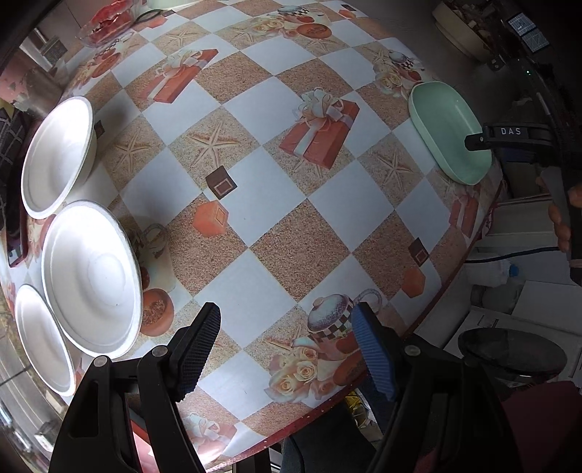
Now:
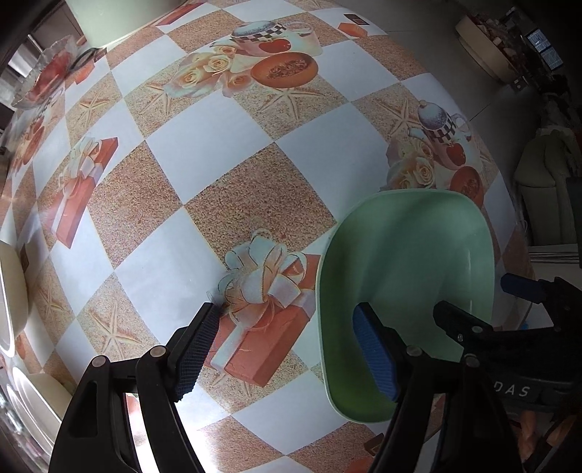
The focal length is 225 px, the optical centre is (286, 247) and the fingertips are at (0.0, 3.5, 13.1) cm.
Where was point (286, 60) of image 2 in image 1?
[314, 26]
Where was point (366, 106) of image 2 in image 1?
[359, 49]
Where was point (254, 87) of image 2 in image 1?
[300, 36]
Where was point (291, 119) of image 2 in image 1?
[323, 50]
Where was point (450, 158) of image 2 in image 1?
[410, 76]
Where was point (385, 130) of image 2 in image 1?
[370, 59]
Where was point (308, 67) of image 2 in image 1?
[326, 30]
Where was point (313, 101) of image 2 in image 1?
[332, 45]
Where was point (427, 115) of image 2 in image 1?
[394, 56]
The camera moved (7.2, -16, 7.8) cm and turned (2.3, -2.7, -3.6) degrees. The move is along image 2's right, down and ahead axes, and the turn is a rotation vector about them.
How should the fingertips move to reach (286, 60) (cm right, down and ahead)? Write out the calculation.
In image 1: (314, 26)
Lens distortion: too large to triangulate
Estimated depth ≈ 13.9 cm
Right of the camera ≈ 0.0 cm
Down from the camera ≈ -15.6 cm
Offset = (right, down, depth) - fingertips = (0.0, -15.6, 13.9) - (0.0, 3.5, 13.1) = (0.0, -19.1, 0.8) cm
Is that point where the fingertips would close? no
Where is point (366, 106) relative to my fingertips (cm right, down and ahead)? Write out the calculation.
In image 1: (359, 49)
Lens distortion: too large to triangulate
Estimated depth ≈ 14.3 cm
Right of the camera ≈ 6.3 cm
Down from the camera ≈ -11.1 cm
Offset = (right, down, depth) - fingertips = (6.3, -11.1, 14.3) - (0.0, 3.5, 13.1) = (6.3, -14.6, 1.2) cm
Is that point where the fingertips would close? no
